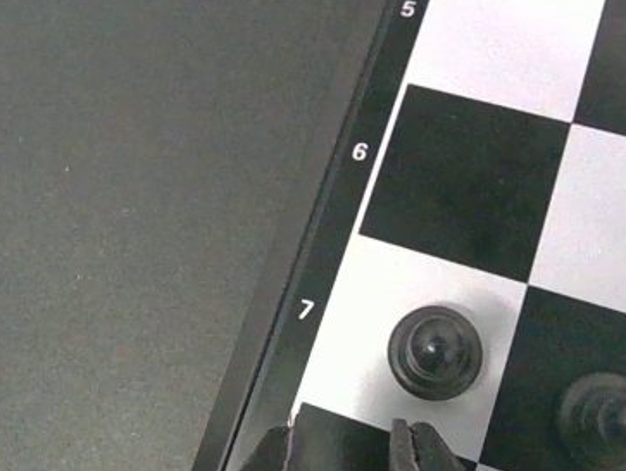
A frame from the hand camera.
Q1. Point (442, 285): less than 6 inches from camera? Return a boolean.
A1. true

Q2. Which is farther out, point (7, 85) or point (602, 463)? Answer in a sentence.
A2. I think point (7, 85).

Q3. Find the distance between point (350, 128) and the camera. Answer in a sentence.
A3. The camera is 5.1 inches from point (350, 128).

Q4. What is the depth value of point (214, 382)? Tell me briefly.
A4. 5.4 inches.

